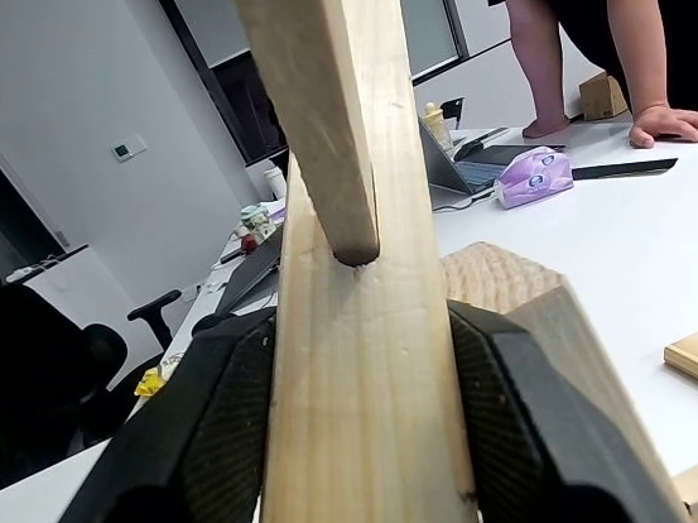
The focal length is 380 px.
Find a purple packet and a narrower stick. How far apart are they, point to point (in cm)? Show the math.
Purple packet: pixel (539, 174), depth ≈ 68.5 cm
Narrower stick: pixel (307, 86), depth ≈ 5.5 cm
Difference across the image ≈ 38.3 cm
Depth difference = 68.5 − 5.5 = 63.0 cm
Straight-line distance = √(difference across the image² + depth difference²) = √(38.3² + 63.0²) = 73.7 cm
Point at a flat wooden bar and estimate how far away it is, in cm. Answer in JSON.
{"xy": [364, 326], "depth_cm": 8.5}
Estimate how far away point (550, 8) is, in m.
0.880
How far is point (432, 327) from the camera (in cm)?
8.3
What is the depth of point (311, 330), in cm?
8.6
